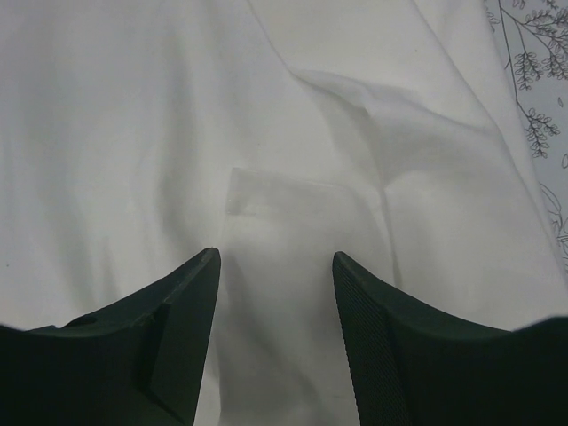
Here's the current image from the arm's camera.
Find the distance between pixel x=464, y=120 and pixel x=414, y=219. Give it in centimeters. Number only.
5.0
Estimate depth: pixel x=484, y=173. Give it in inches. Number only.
6.5
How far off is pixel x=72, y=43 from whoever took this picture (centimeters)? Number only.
17.6
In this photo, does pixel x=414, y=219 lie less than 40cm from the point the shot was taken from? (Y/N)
Y
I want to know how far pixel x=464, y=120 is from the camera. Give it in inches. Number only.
6.1
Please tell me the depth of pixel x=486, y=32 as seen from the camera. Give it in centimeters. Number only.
17.2
